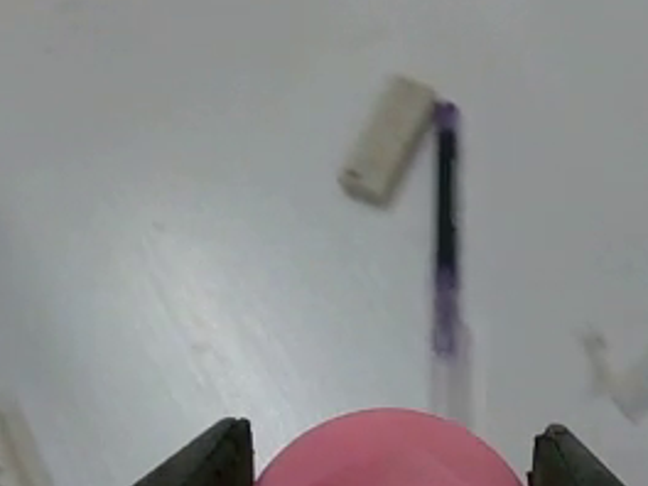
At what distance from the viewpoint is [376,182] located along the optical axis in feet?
1.28

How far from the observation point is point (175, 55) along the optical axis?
0.43m

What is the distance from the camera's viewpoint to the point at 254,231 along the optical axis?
0.39m

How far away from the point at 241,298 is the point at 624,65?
7.63 inches

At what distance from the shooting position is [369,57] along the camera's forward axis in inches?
16.80

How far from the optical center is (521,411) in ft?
1.16

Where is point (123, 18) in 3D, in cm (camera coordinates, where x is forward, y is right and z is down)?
(44.5, -8.7, -9.8)

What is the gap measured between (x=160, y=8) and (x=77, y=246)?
118 mm

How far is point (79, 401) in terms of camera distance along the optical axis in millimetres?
369

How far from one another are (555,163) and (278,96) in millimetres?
121

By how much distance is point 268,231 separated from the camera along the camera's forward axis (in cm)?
39.4

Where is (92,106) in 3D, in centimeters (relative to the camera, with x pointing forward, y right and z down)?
(42.6, -9.7, -5.7)

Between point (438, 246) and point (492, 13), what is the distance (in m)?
0.12

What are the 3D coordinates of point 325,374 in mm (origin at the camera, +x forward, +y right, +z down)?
(366, 1, 50)

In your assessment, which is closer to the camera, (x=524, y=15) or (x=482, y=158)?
(x=482, y=158)

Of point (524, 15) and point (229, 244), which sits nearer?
point (229, 244)

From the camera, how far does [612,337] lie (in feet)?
1.19

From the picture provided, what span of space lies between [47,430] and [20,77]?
0.16 metres

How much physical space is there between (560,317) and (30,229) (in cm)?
21.5

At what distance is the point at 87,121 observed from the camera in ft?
1.39
